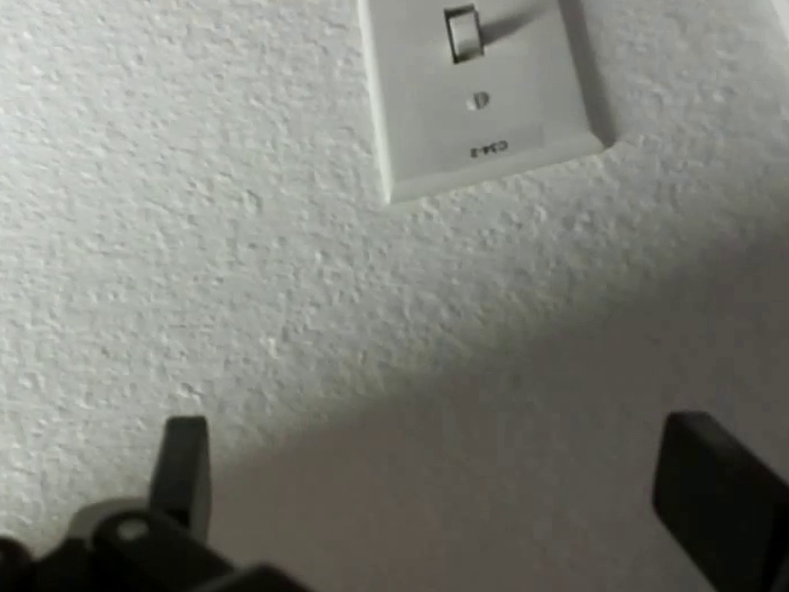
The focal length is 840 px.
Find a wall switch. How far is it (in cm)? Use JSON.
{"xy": [478, 74], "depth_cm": 28.6}
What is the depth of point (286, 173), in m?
0.30
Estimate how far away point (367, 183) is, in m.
0.29
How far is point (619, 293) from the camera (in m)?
0.25
